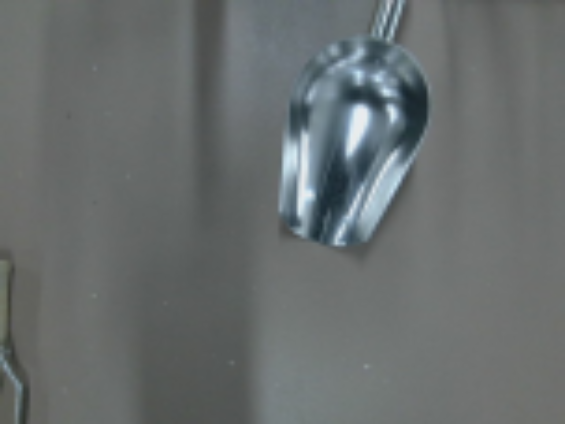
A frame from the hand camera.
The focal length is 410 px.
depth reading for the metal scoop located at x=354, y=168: 29.7cm.
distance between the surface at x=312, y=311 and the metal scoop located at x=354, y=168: 11.4cm.
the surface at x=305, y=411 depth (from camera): 31.0cm.
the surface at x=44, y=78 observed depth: 32.8cm.
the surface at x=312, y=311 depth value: 31.5cm.
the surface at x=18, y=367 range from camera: 31.4cm.
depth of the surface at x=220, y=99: 32.6cm.
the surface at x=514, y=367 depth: 31.0cm.
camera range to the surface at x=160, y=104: 32.6cm.
